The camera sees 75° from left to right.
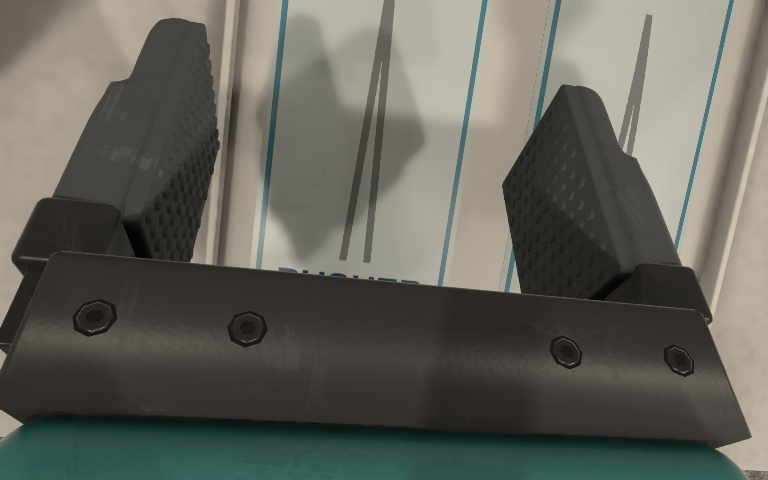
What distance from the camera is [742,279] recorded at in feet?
0.708

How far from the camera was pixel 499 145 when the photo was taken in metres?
0.188

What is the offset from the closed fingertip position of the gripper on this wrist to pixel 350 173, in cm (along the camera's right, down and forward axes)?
(-1.1, 0.8, 5.0)

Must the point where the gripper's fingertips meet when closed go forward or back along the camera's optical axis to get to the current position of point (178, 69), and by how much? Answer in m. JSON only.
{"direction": "back", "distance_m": 0.032}

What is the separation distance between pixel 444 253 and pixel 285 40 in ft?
0.311

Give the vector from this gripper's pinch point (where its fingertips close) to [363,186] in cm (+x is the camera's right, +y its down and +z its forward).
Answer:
(-0.6, 1.2, 5.2)

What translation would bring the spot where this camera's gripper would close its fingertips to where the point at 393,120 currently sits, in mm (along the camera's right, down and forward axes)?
(5, -11, 49)

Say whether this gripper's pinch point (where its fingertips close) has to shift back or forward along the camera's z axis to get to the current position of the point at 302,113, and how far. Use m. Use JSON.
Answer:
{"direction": "forward", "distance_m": 0.046}

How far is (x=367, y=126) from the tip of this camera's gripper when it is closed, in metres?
0.048

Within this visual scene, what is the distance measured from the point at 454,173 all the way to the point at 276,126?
0.067 meters

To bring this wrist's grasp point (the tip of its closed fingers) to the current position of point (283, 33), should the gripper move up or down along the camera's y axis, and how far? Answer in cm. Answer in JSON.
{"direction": "up", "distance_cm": 3.9}

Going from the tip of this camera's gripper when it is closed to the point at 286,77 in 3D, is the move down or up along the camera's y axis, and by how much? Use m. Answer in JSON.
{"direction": "up", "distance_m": 0.025}

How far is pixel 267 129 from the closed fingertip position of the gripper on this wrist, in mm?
62

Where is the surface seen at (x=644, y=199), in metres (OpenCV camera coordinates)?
(0.052, -0.008, 0.100)

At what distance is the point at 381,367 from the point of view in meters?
0.063

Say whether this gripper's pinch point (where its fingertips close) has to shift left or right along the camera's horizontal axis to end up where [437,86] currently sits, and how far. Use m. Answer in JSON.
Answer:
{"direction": "right", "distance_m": 0.020}

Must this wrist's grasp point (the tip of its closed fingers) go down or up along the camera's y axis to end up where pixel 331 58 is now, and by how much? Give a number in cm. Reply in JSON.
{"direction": "up", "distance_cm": 3.1}

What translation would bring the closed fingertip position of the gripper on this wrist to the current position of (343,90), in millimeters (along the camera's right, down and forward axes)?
(-13, -20, 45)

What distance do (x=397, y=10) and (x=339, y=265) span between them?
9.1cm

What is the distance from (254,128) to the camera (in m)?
0.175
